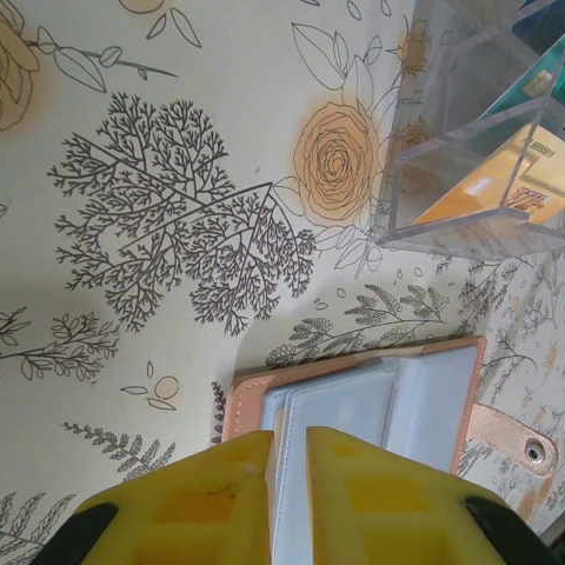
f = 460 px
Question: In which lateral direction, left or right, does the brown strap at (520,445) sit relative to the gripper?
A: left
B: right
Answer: B: right

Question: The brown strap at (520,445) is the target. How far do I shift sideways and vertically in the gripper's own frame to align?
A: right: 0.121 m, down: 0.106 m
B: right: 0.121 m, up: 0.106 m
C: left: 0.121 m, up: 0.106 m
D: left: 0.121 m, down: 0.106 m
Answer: A: right: 0.121 m, down: 0.106 m

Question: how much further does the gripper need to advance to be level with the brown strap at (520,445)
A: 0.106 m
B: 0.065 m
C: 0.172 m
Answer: A: 0.106 m

